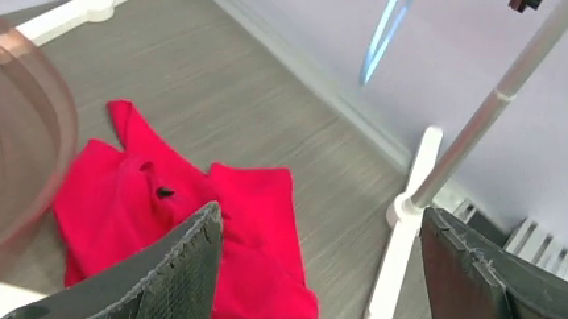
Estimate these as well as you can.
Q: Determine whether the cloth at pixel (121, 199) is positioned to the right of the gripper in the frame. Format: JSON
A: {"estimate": false}
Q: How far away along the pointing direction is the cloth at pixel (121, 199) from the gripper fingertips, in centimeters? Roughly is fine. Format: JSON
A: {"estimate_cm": 22}
